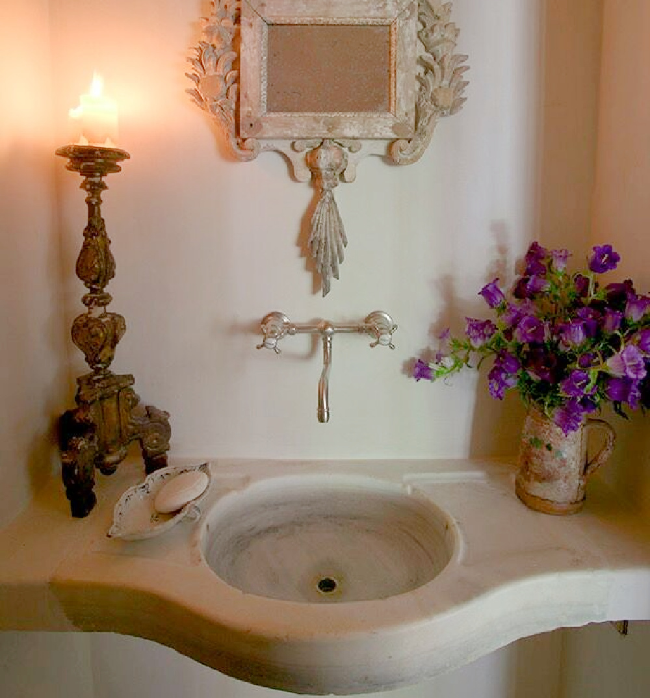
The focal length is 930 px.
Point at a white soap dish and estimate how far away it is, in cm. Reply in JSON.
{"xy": [144, 509], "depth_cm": 152.8}
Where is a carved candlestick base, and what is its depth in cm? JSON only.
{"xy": [98, 343], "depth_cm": 157.4}
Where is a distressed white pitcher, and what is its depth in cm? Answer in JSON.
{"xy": [558, 463], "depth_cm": 152.8}
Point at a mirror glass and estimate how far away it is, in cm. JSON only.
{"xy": [327, 67], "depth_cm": 163.3}
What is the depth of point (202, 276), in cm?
170.5
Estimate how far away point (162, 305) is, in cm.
171.5
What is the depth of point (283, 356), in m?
1.730
